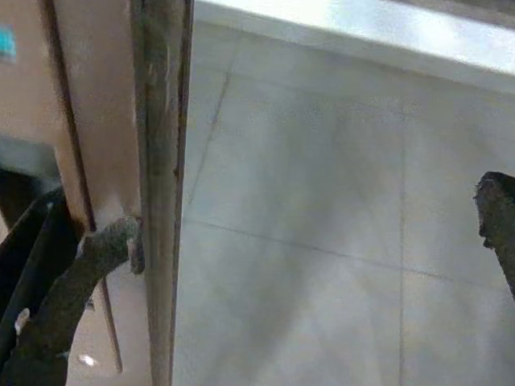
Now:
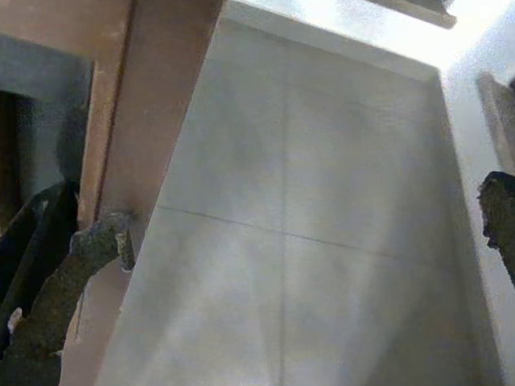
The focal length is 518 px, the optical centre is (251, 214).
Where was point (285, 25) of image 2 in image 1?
[401, 55]
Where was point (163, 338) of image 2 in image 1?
[278, 372]
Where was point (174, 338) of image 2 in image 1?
[289, 371]
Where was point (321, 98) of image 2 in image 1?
[441, 127]
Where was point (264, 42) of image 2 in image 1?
[379, 74]
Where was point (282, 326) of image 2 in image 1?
[401, 366]
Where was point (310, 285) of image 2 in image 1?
[431, 323]
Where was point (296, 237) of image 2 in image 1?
[415, 272]
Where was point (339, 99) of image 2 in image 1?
[460, 127]
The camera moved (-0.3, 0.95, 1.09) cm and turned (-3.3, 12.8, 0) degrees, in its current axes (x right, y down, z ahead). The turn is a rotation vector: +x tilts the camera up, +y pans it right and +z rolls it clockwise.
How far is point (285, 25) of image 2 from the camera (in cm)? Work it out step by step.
Same point in image 1: (401, 55)
Lens distortion: small
With the camera's turn undone = (401, 55) rotated by (3.3, -12.8, 0) degrees = (283, 28)
Disparity in y = 28 - 25 = 3 px, too small to triangulate
Depth ≈ 180.3 cm
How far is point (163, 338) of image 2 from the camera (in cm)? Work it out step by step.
Same point in image 1: (278, 372)
Lens distortion: small
With the camera's turn undone = (278, 372) rotated by (3.3, -12.8, 0) degrees = (162, 342)
Disparity in y = 342 - 338 = 4 px, too small to triangulate
Depth ≈ 121.2 cm
